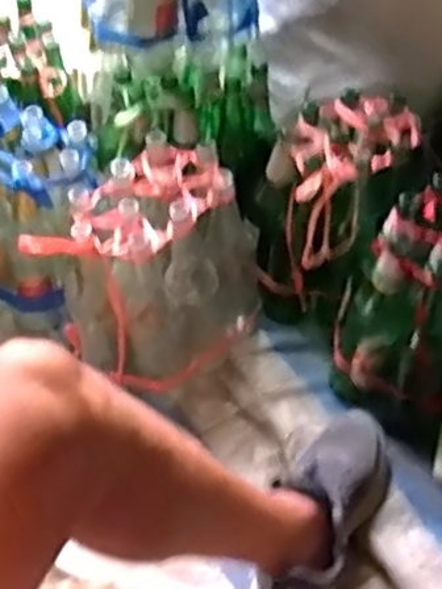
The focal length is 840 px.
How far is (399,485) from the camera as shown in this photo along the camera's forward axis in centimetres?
101.4

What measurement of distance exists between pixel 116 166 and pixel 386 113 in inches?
15.35

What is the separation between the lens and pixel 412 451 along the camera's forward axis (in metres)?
1.072

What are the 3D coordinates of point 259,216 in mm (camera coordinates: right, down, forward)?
(53, -108, 1158)

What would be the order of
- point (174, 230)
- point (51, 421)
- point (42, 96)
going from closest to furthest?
point (51, 421) < point (174, 230) < point (42, 96)

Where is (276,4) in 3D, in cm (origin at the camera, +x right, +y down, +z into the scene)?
(8.3, -43.7, 126.6)

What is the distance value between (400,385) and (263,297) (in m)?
0.243

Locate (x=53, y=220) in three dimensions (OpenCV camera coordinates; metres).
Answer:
(-0.215, -0.095, 1.066)

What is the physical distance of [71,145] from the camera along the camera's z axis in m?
1.064

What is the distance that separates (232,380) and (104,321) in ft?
0.657

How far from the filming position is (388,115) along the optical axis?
1160 mm

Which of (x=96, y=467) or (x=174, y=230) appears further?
(x=174, y=230)

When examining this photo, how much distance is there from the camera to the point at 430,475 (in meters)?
1.046

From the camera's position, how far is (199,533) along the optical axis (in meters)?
0.748

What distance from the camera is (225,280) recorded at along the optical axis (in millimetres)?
1047

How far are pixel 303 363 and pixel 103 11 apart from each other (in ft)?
1.947

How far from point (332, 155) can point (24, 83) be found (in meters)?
0.460

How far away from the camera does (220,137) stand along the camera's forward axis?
1184mm

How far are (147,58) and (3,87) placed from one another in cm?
20.6

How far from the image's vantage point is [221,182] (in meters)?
1.009

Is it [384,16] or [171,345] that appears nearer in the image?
[171,345]

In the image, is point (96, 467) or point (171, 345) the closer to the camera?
point (96, 467)

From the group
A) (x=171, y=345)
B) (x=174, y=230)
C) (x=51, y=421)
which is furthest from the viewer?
(x=171, y=345)
